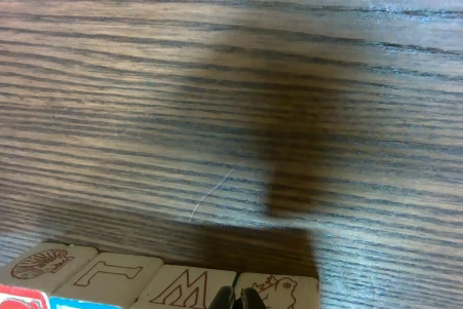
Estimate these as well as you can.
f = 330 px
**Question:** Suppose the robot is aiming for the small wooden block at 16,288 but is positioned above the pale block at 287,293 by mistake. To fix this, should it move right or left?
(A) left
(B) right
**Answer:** A

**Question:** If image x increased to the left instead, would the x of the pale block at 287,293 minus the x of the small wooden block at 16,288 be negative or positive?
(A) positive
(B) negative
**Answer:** B

